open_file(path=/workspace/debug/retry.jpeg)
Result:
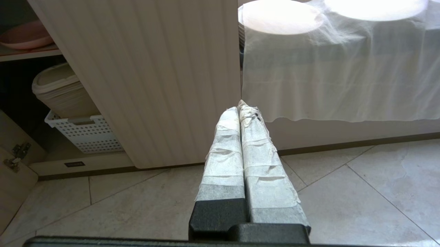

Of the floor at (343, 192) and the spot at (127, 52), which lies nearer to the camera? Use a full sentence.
Measured from the camera, the closer of the floor at (343, 192) and the spot at (127, 52) is the spot at (127, 52).
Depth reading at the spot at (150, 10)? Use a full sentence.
The range from the camera to the spot at (150, 10) is 453 millimeters.
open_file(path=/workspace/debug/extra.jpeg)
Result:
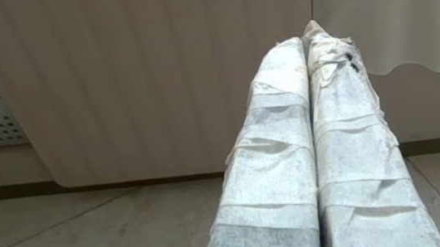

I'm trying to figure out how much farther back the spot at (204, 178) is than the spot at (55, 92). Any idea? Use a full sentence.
Relative to the camera, the spot at (204, 178) is deeper than the spot at (55, 92) by 182 millimeters.
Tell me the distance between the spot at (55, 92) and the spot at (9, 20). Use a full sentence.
The actual distance between the spot at (55, 92) and the spot at (9, 20) is close to 123 millimeters.
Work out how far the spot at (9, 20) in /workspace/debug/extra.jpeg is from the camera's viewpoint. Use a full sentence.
The distance from the camera to the spot at (9, 20) in /workspace/debug/extra.jpeg is 624 millimeters.
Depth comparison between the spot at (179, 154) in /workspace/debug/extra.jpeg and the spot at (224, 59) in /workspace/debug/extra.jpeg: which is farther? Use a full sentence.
Of the two, the spot at (179, 154) in /workspace/debug/extra.jpeg and the spot at (224, 59) in /workspace/debug/extra.jpeg, the farther is the spot at (179, 154) in /workspace/debug/extra.jpeg.
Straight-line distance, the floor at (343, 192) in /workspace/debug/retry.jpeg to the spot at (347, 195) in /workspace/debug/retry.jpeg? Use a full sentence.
The distance from the floor at (343, 192) in /workspace/debug/retry.jpeg to the spot at (347, 195) in /workspace/debug/retry.jpeg is 15 millimeters.
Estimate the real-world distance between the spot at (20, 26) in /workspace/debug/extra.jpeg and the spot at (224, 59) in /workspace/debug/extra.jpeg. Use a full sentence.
The spot at (224, 59) in /workspace/debug/extra.jpeg lies at a distance from the spot at (20, 26) in /workspace/debug/extra.jpeg of about 242 millimeters.
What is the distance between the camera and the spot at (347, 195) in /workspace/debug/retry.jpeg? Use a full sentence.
From the lens, the spot at (347, 195) in /workspace/debug/retry.jpeg is about 734 millimeters away.
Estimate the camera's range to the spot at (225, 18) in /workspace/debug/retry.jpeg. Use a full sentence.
The estimated depth of the spot at (225, 18) in /workspace/debug/retry.jpeg from the camera is 475 millimeters.
